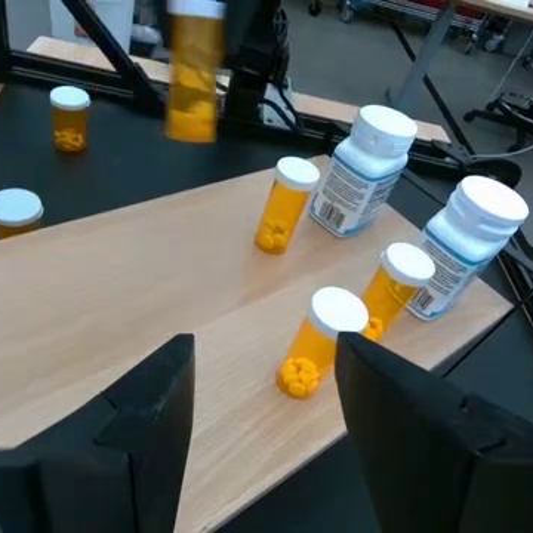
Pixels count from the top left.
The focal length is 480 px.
**If the round white cap seen at x=14, y=206 slid steadily rightward across the picture while the white bottle seen at x=468, y=231 stayed put, would their side-to-side gap shrink at first?**
Yes

**To make 'the round white cap seen at x=14, y=206 is ___ the camera than the white bottle seen at x=468, y=231' false, which would you put in the blank, farther from or closer to?**
Closer to

**When painting this scene from back to front, would the round white cap seen at x=14, y=206 be painted before the white bottle seen at x=468, y=231?**
Yes

**If the round white cap seen at x=14, y=206 and the white bottle seen at x=468, y=231 swapped places, which way would the round white cap seen at x=14, y=206 have to move across the image, left or right?**
Right

